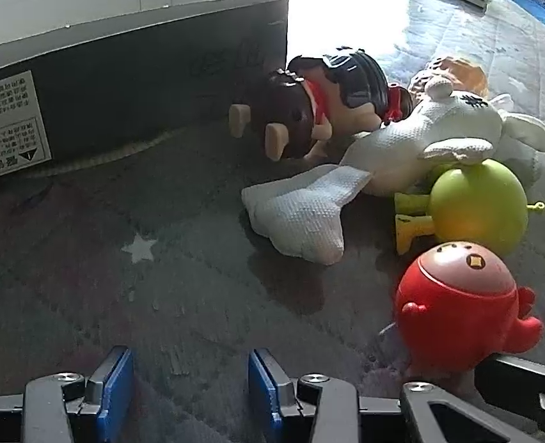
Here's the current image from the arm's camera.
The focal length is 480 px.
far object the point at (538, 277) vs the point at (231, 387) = the point at (538, 277)
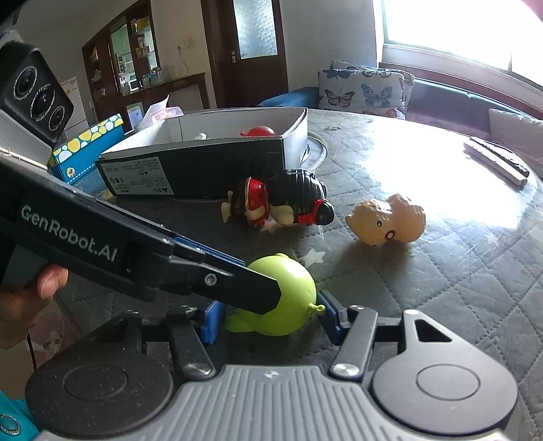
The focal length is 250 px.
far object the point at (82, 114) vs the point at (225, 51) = the point at (82, 114)
